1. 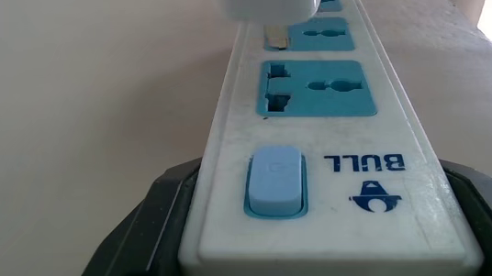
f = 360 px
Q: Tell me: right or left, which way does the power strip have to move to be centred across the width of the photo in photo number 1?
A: Left
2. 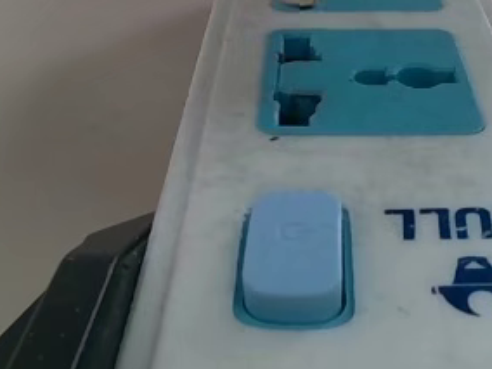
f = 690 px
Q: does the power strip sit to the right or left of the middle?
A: Right
